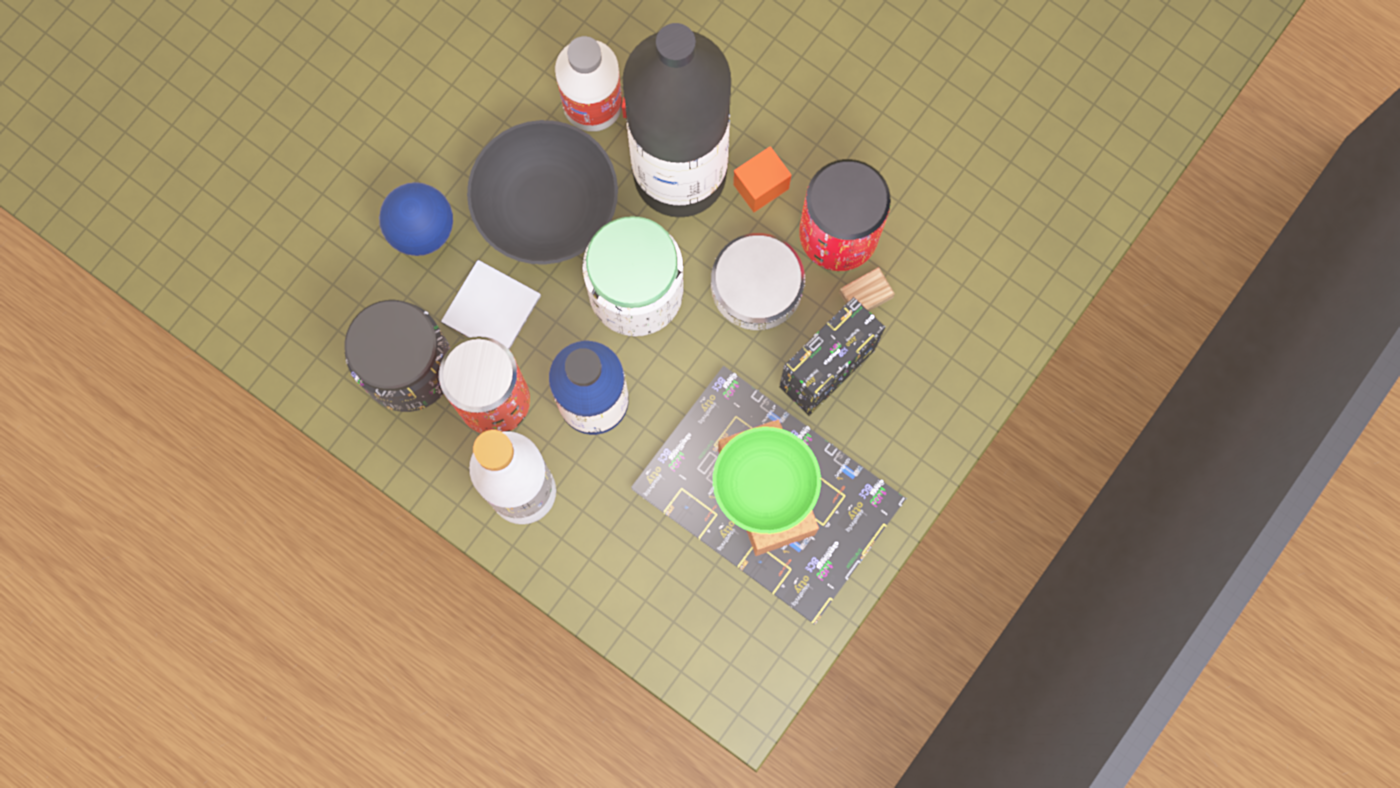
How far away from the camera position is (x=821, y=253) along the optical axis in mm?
1556

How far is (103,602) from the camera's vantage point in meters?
2.296

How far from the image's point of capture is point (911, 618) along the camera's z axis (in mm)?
2292

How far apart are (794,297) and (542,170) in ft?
0.882

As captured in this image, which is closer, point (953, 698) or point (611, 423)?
point (611, 423)

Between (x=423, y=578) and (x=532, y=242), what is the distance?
83.3cm

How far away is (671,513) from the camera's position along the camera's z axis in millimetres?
1543

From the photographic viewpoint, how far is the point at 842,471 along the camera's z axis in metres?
1.550

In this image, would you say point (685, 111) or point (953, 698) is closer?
point (685, 111)

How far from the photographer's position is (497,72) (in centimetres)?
163.7

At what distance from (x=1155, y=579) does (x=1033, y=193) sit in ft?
1.230

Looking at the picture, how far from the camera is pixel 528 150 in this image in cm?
160.6

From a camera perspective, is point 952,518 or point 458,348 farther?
point 952,518

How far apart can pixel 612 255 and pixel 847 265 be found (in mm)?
227

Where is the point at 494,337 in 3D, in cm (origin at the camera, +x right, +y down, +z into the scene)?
(-18.8, -5.2, 157.9)

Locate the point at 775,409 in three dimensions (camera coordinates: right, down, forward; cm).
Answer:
(6.8, 1.4, 156.1)

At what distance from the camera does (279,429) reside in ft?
7.682
